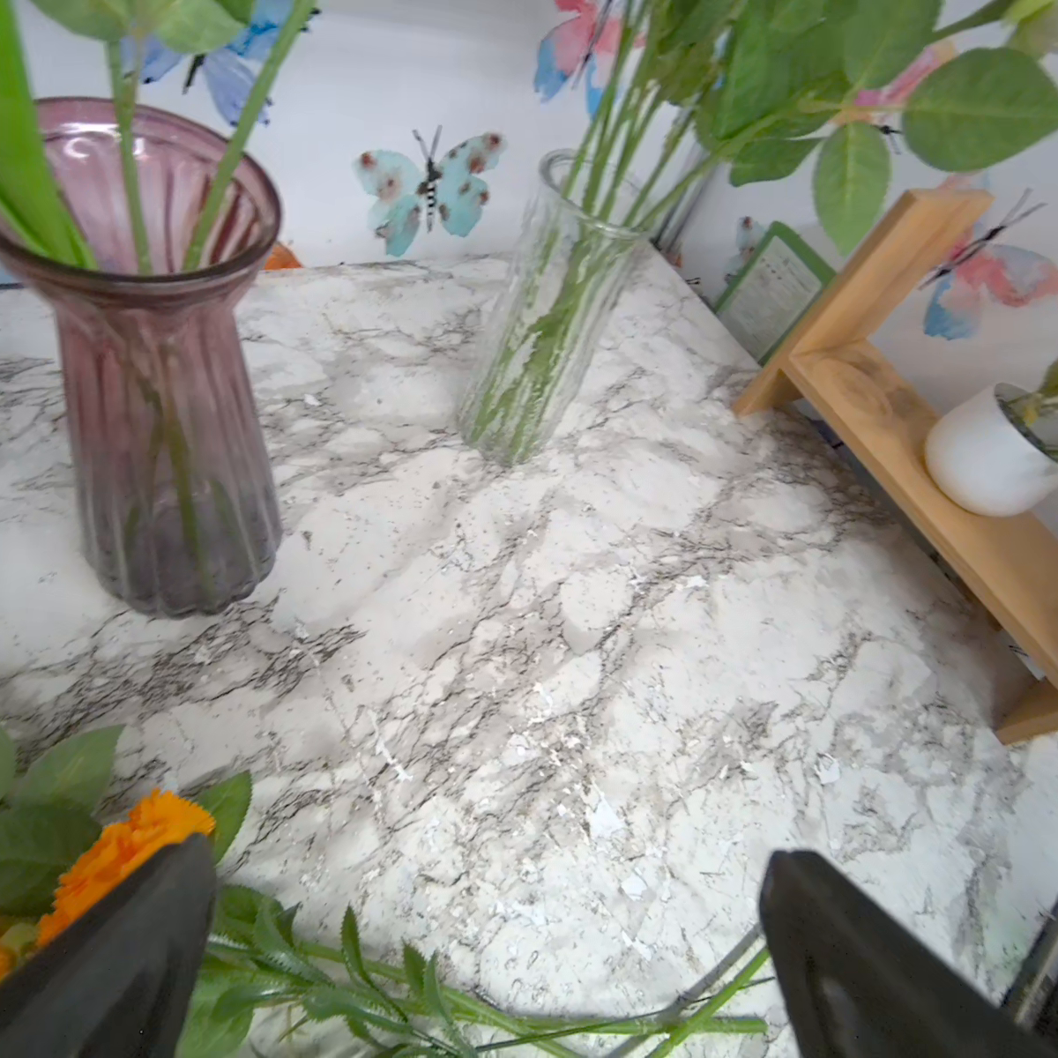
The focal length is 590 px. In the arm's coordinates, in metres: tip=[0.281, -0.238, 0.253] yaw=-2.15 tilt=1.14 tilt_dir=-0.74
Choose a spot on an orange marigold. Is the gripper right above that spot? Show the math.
Orange marigold: pixel (115, 850)
Going straight down, the gripper lands at: (325, 968)
Gap right in the picture ~ -0.087 m
Gap up in the picture ~ 0.029 m
Picture right, in the arm's axes = (cos(yaw), sin(yaw)) = (cos(-2.15), sin(-2.15)) = (-0.547, -0.837)
Picture up, in the arm's axes = (-sin(yaw), cos(yaw)) = (0.837, -0.547)
Move = gap right * picture right + gap up * picture up = -0.087 * (-0.547, -0.837) + 0.029 * (0.837, -0.547) = (0.072, 0.057) m
Target = tip + move = (0.281, -0.238) + (0.072, 0.057) = (0.353, -0.181) m
Length of the move = sqrt(0.072**2 + 0.057**2) = 0.092 m
Lined up (within 0.02 m)? 0.092 >= 0.02, so no
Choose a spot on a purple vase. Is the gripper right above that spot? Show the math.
Purple vase: pixel (162, 424)
Going straight down, the gripper lands at: (325, 968)
Gap right in the picture ~ -0.104 m
Gap up in the picture ~ 0.163 m
Picture right, in the arm's axes = (cos(yaw), sin(yaw)) = (cos(-2.15), sin(-2.15)) = (-0.547, -0.837)
Picture up, in the arm's axes = (-sin(yaw), cos(yaw)) = (0.837, -0.547)
Move = gap right * picture right + gap up * picture up = -0.104 * (-0.547, -0.837) + 0.163 * (0.837, -0.547) = (0.193, -0.002) m
Target = tip + move = (0.281, -0.238) + (0.193, -0.002) = (0.474, -0.240) m
Length of the move = sqrt(0.193**2 + (-0.002)**2) = 0.193 m
Lined up (within 0.02 m)? 0.193 >= 0.02, so no
